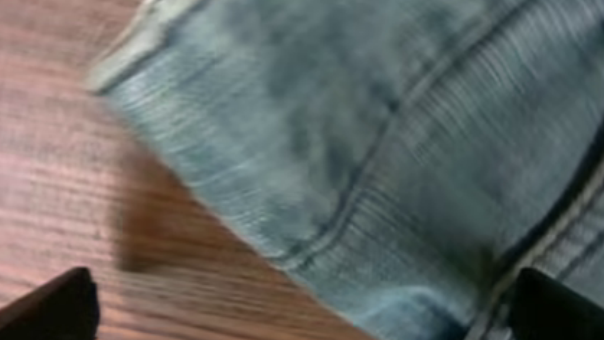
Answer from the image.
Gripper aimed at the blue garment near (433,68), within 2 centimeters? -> No
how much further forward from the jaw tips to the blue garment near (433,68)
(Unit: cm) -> Counting only the direction the gripper points, the blue garment near (433,68) is ahead of the jaw tips by 1.6 centimeters.
